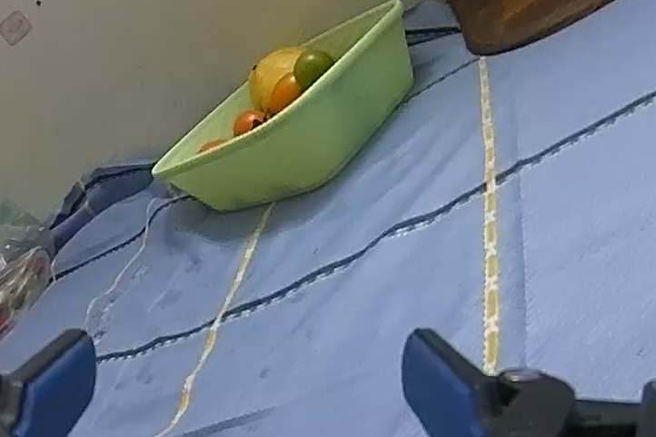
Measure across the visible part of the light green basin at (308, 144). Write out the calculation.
True size ≈ 17.0 cm
Edges: (191, 194), (407, 52)
Size in the image = √((407 − 191)² + (194 − 52)²) = 258 px
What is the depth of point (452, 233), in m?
0.266
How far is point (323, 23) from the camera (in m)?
0.535
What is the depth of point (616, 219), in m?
0.204
